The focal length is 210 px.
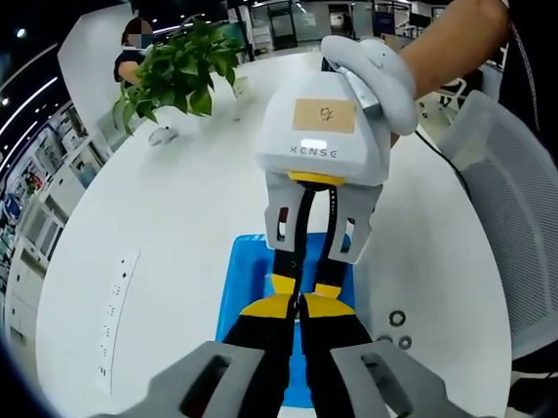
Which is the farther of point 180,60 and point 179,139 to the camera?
point 179,139

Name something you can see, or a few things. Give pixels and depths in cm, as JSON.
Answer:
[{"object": "container", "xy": [244, 289], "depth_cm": 21.2}]

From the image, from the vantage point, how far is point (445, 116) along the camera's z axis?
156.6 cm

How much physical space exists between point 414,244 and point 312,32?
608.8 centimetres

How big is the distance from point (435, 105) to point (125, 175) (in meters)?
2.926

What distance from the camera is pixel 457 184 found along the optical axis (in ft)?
0.836

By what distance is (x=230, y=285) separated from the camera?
19.0 centimetres

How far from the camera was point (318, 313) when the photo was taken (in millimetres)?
86

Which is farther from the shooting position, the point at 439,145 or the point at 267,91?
the point at 267,91

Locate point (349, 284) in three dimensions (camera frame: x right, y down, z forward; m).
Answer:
(0.066, 0.072, 0.179)

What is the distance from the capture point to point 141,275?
0.903 feet

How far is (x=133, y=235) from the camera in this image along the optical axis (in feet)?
1.113

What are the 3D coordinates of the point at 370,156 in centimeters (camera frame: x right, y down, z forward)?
(3.7, -2.1, 7.6)

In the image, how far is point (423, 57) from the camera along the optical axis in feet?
0.347

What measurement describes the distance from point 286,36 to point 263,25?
706mm

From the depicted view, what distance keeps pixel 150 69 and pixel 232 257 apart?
1.675ft

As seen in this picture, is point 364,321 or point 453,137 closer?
point 364,321

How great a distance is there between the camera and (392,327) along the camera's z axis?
16.7 cm
